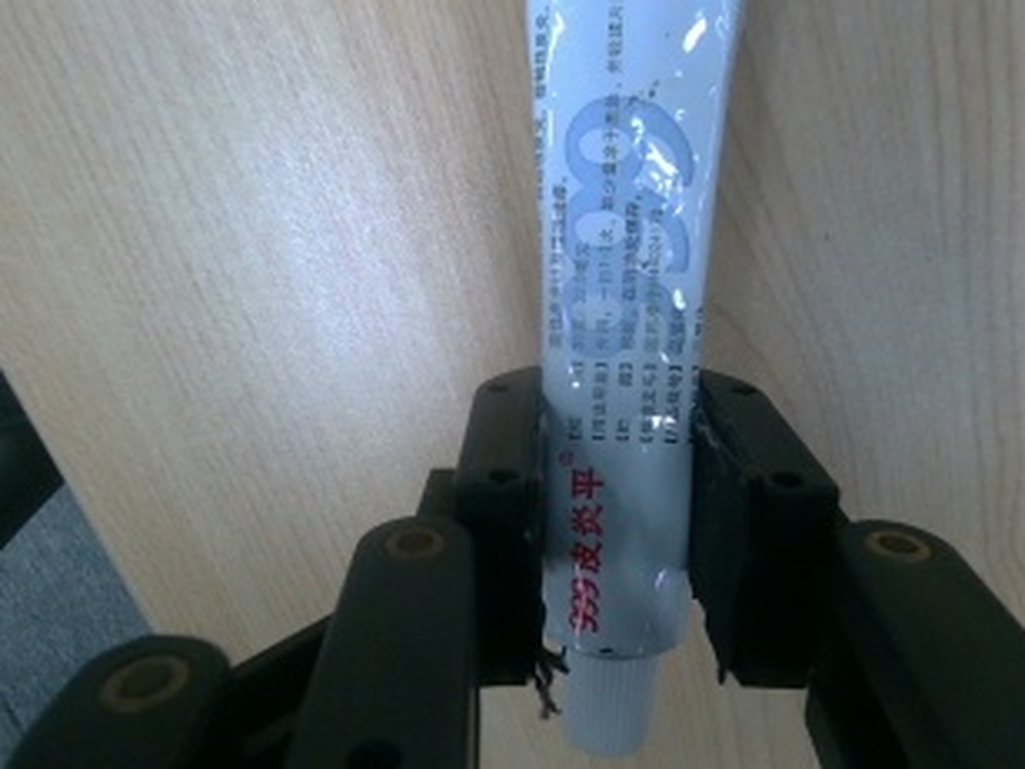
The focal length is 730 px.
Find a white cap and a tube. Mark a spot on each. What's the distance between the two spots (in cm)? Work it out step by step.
White cap: at (607, 707), depth ≈ 9.6 cm
Tube: at (633, 58), depth ≈ 7.5 cm
Offset across the image ≈ 7.6 cm
Depth offset = 9.6 - 7.5 = 2.1 cm
Distance = √(offset across the image² + depth offset²) = √(7.6² + 2.1²) = 7.9 cm
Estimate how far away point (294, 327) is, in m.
0.131
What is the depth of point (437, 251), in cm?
12.7
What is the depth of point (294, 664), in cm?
6.7
